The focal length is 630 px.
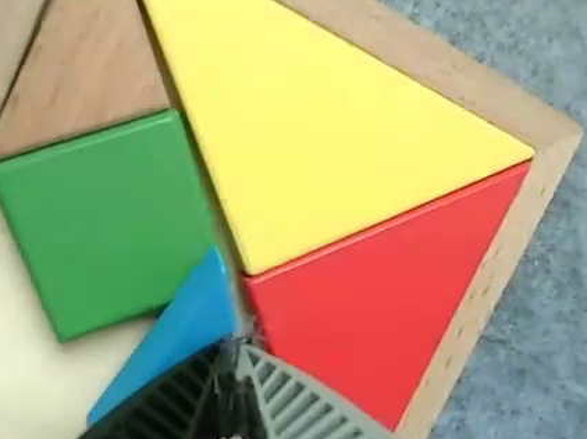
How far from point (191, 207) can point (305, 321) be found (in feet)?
0.112

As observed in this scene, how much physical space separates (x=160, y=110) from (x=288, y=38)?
1.08 inches

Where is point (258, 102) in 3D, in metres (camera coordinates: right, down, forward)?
(-0.007, -0.022, 0.120)

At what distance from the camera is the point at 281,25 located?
0.391 feet

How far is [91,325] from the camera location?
0.118 m

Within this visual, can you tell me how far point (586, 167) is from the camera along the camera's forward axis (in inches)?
6.21

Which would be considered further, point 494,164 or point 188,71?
point 494,164

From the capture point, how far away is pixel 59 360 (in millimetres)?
124

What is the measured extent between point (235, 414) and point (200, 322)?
0.019 meters

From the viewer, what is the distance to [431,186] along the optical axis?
13.4 centimetres

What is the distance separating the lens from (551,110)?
0.141 metres

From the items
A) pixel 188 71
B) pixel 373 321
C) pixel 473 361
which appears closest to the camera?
pixel 188 71

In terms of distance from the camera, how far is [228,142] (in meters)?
0.120

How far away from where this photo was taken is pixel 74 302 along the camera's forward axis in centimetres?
11.6

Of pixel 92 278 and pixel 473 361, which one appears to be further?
pixel 473 361

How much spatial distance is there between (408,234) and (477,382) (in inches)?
1.98

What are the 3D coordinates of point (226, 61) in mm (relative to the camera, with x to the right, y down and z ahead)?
(-12, -29, 117)

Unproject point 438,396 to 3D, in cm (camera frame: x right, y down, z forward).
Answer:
(3.4, 4.1, 14.5)

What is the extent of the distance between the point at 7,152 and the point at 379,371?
8.8 cm

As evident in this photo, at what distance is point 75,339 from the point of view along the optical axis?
119 millimetres

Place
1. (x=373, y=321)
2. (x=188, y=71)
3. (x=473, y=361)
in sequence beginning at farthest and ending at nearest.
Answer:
1. (x=473, y=361)
2. (x=373, y=321)
3. (x=188, y=71)

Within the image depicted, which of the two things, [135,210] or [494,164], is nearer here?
[135,210]
